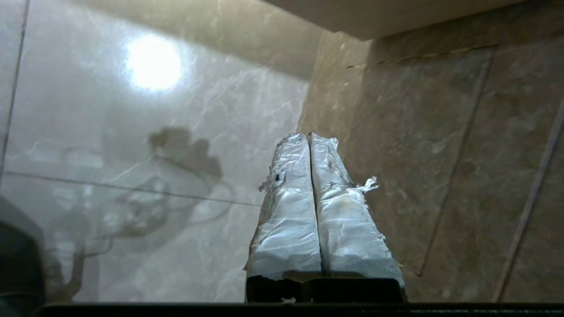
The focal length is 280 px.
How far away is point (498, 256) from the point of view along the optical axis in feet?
0.915

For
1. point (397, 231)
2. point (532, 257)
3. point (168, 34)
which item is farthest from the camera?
point (168, 34)

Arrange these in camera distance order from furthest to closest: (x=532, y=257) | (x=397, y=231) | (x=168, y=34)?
1. (x=168, y=34)
2. (x=397, y=231)
3. (x=532, y=257)

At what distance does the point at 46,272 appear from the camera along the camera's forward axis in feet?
1.798

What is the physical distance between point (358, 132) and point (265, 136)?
0.231 metres

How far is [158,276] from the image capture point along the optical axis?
642 mm

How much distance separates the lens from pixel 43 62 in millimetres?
475

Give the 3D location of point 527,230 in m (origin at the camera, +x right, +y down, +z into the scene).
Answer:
(0.227, 0.068, 0.262)

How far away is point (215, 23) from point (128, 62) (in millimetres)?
184

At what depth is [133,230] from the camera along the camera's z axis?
1.956 feet

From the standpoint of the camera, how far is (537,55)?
0.915 feet

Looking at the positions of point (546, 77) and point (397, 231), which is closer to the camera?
point (546, 77)

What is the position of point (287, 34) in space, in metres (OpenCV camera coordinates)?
(0.009, -0.275, 0.631)

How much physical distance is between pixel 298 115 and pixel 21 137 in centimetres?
52.7

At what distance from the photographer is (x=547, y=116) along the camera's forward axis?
0.263 m

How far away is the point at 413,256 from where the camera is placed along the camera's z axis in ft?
1.192

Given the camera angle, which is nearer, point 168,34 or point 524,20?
point 524,20

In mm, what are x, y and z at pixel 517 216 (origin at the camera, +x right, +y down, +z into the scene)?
(225, 57, 270)

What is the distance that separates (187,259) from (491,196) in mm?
607

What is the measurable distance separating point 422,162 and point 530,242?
145 millimetres

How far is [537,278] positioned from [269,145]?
1.660 ft

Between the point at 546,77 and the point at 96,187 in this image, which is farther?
the point at 96,187

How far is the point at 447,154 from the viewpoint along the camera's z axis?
0.346m
